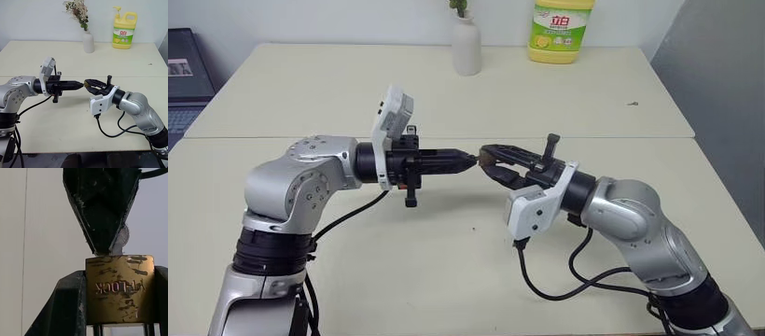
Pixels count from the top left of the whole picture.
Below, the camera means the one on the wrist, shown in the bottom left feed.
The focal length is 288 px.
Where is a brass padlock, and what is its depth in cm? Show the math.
Position in the image: (119, 289)
Opposite edges: (119, 255), (121, 323)
Span in pixels = √((121 - 119)² + (323 - 255)²) = 68 px
Real span ≈ 2.2 cm
Distance = focal length · real span / span in pixels = 288 · 2.2 / 68 = 9.3 cm
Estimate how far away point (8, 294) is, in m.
0.299
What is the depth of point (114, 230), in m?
0.105
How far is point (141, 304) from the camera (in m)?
0.093
